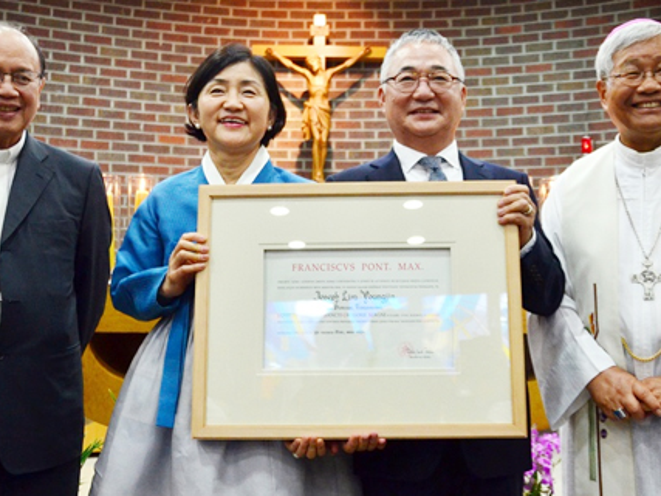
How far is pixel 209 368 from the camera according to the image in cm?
183

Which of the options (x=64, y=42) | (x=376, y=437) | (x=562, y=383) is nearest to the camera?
(x=376, y=437)

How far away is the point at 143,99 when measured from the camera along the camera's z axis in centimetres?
641

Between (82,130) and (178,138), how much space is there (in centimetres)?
73

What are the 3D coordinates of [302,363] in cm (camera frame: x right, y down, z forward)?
(-6, 26, 183)

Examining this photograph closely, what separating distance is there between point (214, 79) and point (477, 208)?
76 cm

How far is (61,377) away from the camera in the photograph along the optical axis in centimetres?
204

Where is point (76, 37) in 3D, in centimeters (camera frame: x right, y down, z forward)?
(-197, -163, 631)

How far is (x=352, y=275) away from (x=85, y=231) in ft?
2.56

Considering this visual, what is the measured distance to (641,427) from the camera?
2088 mm

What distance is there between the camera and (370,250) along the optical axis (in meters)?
1.87

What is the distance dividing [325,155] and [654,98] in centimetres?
454

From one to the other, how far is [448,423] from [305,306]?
412mm

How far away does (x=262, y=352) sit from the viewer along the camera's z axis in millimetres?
1838

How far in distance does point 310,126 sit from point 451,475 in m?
4.68

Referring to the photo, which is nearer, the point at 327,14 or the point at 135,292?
the point at 135,292

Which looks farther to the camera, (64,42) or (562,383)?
(64,42)

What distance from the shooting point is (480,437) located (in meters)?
1.88

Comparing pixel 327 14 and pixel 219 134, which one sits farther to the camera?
pixel 327 14

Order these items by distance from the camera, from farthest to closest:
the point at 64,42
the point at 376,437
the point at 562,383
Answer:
the point at 64,42
the point at 562,383
the point at 376,437

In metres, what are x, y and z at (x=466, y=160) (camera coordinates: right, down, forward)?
(0.37, -0.24, 2.20)

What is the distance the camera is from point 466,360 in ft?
5.94

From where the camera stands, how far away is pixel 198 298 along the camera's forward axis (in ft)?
6.05
